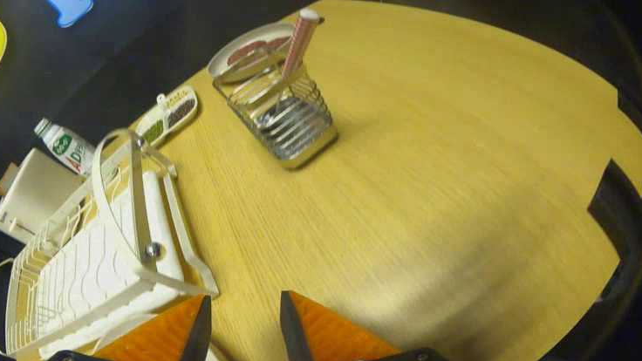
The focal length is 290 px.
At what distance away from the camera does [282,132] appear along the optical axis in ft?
0.820

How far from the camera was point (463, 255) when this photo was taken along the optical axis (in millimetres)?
180

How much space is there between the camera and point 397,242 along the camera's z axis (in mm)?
204

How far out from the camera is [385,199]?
0.760 feet

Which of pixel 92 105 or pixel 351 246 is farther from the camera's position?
pixel 92 105

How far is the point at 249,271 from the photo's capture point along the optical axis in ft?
0.730

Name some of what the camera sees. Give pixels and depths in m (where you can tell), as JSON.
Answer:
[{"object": "wire basket", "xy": [288, 118]}, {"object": "spoon", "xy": [299, 42]}, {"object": "round dish", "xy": [244, 48], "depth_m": 0.494}, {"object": "small bottle", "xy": [65, 146], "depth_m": 0.335}, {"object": "white box", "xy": [35, 196], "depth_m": 0.294}, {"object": "white dish rack", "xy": [100, 262], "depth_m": 0.279}]

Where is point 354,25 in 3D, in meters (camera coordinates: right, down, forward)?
(0.083, -0.329, 0.465)

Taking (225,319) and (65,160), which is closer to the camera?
(225,319)

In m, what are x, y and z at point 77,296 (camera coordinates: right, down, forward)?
(-0.314, 0.185, 0.249)

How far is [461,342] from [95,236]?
461 millimetres

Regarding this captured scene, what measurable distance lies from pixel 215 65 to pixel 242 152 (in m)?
0.301

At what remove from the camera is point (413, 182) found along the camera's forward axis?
0.233 metres

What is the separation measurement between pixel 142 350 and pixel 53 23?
846mm

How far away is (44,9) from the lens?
1.043 feet

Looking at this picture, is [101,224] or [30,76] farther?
[30,76]

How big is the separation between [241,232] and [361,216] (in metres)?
0.111

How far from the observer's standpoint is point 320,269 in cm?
20.8
